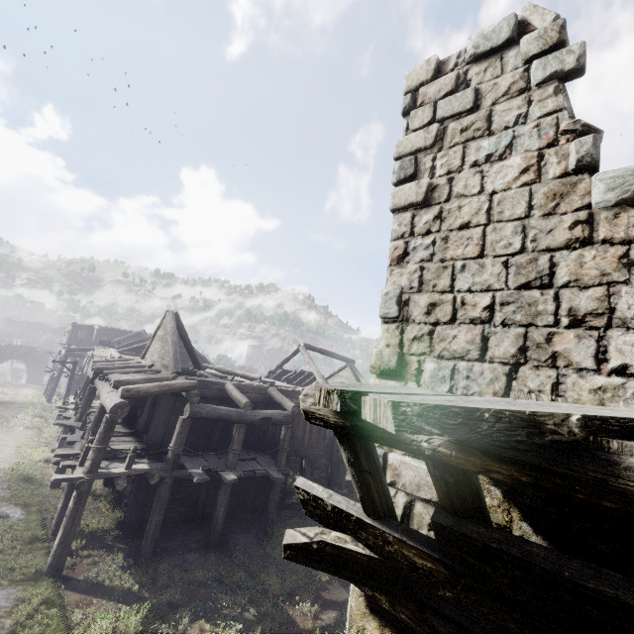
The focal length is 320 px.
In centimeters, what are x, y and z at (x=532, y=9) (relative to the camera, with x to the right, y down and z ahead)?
(272, -389, 400)

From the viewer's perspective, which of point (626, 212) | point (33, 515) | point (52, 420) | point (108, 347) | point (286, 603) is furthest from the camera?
point (108, 347)

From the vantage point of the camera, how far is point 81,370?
31938mm

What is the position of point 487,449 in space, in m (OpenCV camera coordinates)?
(0.87, 0.67, 1.62)

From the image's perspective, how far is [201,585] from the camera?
978cm

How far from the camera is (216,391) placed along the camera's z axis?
14.4m

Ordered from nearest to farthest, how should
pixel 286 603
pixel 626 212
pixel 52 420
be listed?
1. pixel 626 212
2. pixel 286 603
3. pixel 52 420

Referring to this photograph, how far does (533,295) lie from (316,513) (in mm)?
3261

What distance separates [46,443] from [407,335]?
24.7 meters

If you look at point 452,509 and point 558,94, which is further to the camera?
point 558,94

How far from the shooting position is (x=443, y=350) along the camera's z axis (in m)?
3.86

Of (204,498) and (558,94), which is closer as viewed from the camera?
(558,94)

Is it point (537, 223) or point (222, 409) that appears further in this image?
point (222, 409)

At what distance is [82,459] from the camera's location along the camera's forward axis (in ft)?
34.9

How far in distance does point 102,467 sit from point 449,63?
14156 mm

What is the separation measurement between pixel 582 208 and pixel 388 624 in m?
5.00

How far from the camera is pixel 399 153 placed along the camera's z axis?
16.0ft

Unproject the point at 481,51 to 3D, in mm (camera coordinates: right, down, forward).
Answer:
(2238, -3609, 4301)

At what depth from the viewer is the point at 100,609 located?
8.41 metres

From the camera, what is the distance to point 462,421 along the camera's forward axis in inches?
52.2

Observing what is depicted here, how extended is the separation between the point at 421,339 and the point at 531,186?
2138 millimetres

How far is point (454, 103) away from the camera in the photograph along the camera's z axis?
4438 millimetres

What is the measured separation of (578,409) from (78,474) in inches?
501
